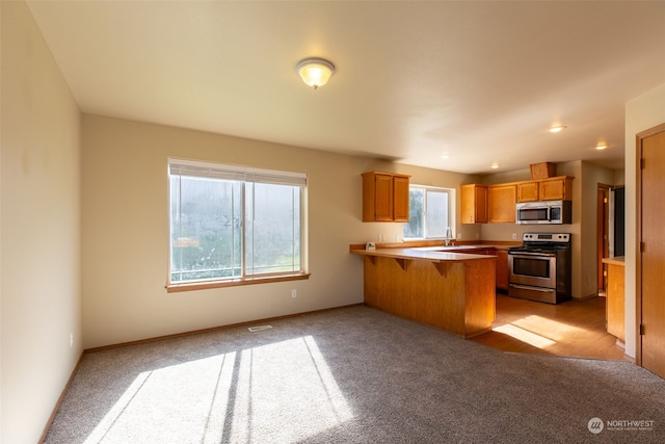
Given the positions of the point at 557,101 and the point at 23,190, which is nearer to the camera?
the point at 23,190

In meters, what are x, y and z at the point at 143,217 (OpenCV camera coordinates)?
(-2.12, -0.05, 3.57)

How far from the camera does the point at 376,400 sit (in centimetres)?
235

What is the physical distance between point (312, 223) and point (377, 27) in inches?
124

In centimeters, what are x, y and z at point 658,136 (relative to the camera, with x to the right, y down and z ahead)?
(280, -73, 273)

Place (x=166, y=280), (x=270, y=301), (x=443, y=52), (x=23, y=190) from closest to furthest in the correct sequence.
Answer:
(x=23, y=190)
(x=443, y=52)
(x=166, y=280)
(x=270, y=301)

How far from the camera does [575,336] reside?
3744 millimetres

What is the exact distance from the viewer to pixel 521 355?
10.4 ft

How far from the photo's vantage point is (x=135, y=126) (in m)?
3.54

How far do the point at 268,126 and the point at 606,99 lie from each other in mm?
3378

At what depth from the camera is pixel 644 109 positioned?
2.86m

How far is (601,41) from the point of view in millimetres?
2021

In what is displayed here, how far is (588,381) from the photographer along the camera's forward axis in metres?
2.63

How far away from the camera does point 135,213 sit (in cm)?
352

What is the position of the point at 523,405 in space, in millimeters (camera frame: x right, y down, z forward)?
(1367, 1311, 2273)

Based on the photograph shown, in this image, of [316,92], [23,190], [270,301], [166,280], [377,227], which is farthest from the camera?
[377,227]

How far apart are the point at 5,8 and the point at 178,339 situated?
3213 millimetres

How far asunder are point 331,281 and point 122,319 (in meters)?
2.73

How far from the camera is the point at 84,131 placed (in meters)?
3.29

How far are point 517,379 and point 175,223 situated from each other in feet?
12.6

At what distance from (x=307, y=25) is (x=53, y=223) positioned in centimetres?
222

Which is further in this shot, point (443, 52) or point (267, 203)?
point (267, 203)

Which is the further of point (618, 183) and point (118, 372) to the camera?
point (618, 183)
